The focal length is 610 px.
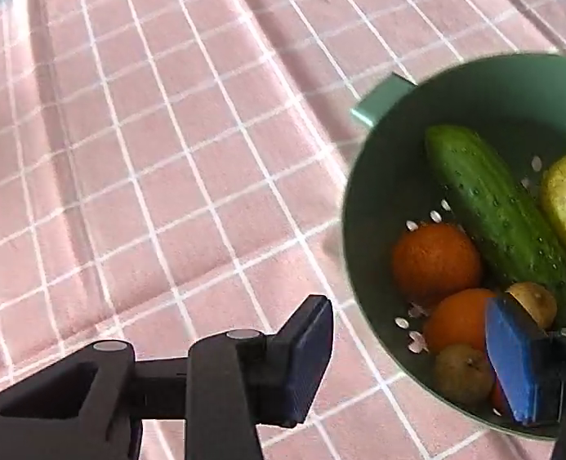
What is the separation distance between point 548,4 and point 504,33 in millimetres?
54

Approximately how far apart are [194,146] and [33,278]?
0.14 meters

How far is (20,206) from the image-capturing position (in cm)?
39.4

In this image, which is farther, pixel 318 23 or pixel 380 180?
pixel 318 23

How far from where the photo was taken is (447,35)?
40.6 cm

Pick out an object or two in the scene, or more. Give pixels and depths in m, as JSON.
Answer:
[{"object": "cucumber", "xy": [498, 219], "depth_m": 0.281}, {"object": "cloth", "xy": [118, 125], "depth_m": 0.412}]

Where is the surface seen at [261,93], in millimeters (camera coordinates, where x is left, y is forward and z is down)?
(16, 405, -91)

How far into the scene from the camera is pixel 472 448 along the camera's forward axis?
0.28 meters

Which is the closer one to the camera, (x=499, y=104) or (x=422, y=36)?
(x=499, y=104)

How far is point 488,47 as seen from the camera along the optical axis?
39.6 centimetres

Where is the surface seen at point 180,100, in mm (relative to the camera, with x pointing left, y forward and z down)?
(73, 414, -88)

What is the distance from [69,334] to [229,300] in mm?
101

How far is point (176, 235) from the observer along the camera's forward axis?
0.36 metres

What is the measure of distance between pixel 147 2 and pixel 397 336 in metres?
0.35

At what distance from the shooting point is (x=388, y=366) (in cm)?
31.0

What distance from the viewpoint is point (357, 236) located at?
0.888ft

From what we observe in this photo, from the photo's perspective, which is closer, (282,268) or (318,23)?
(282,268)

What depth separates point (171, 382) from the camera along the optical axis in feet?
0.33
